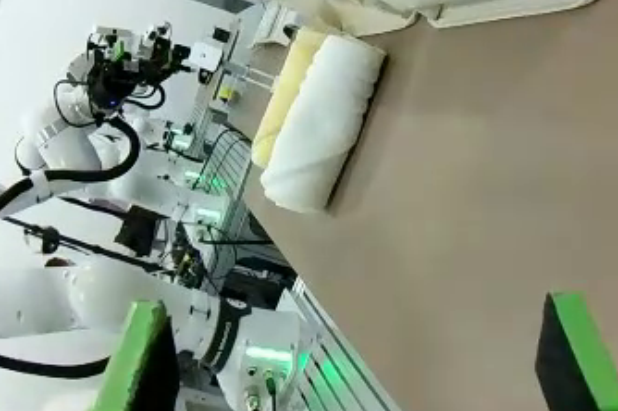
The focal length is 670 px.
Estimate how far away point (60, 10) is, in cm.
418.0
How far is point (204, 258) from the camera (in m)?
2.19
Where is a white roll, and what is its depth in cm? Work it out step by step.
Position in the image: (321, 130)
Edge pixels: (284, 208), (360, 43)
Size in the image = √((360 − 284)² + (208 − 43)²) = 182 px
Real size ≈ 20.7 cm
Distance from the camera = focal length × real size / size in the image = 670 × 20.7 / 182 = 76.2 cm
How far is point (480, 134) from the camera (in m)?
0.52
